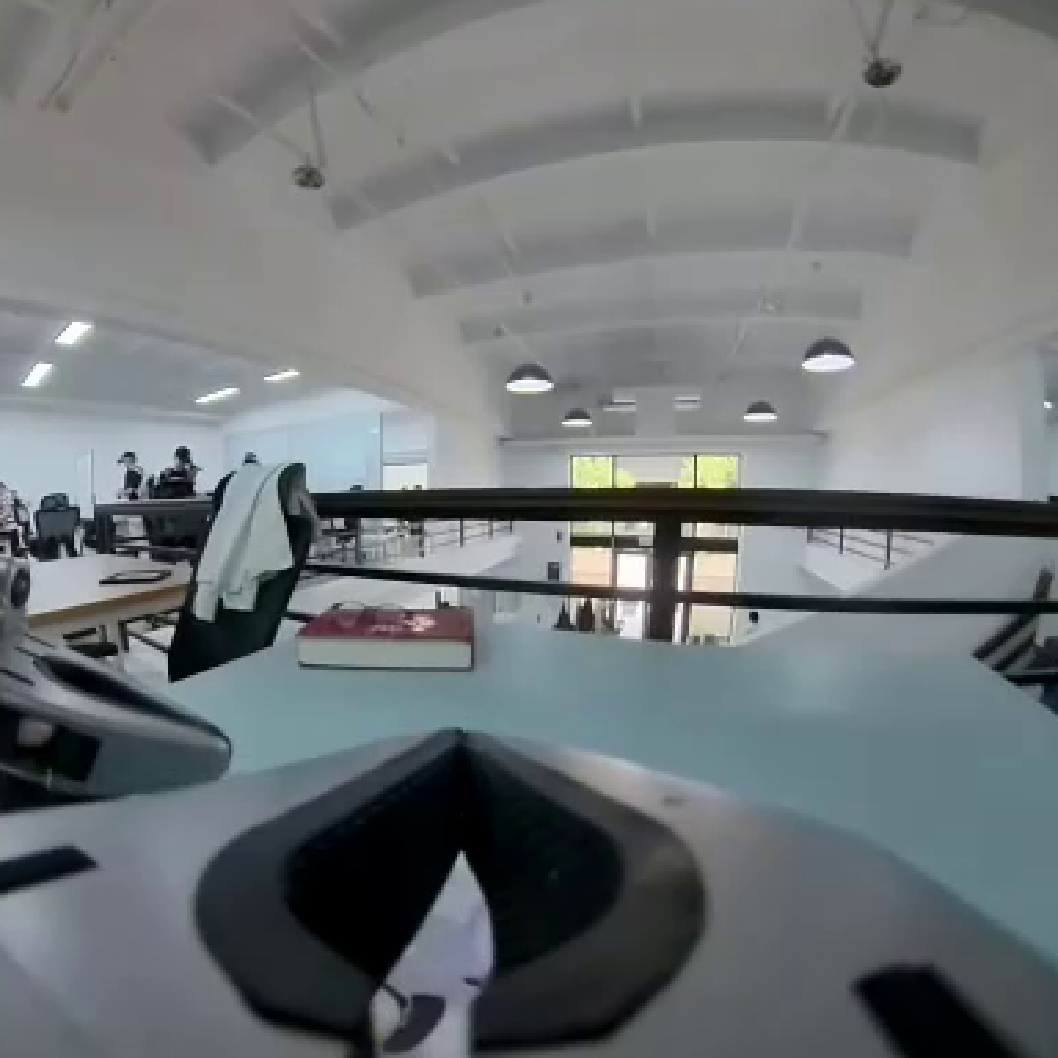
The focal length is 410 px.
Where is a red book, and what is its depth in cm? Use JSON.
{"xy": [348, 637], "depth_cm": 60.8}
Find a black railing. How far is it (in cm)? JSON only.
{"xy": [673, 516], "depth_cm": 82.9}
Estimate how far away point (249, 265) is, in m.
2.771
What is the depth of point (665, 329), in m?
5.048
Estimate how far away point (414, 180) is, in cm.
288.6
